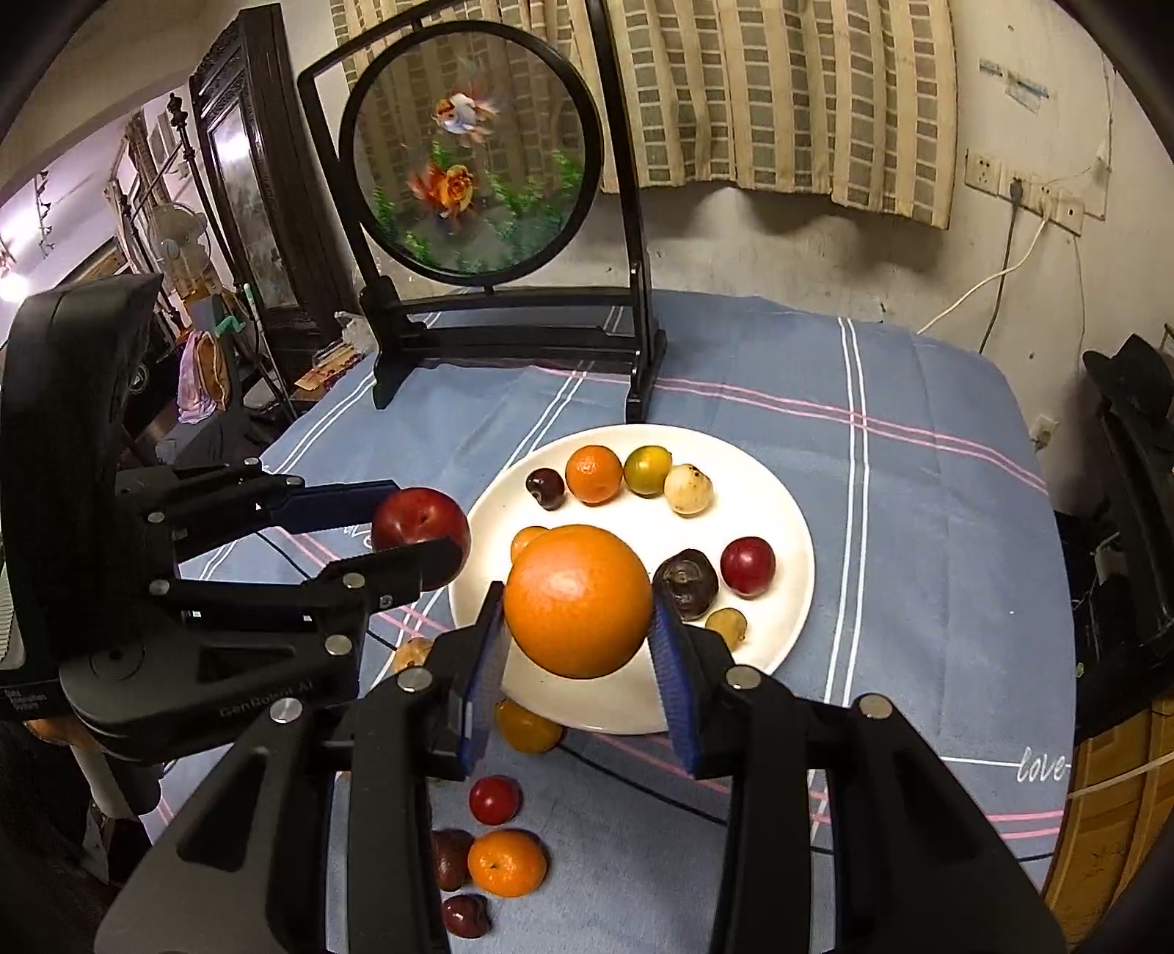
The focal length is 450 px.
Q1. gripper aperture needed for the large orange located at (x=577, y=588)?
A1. about 35 mm

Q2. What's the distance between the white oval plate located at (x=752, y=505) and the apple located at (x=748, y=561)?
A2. about 68 mm

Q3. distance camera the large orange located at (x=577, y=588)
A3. about 96 mm

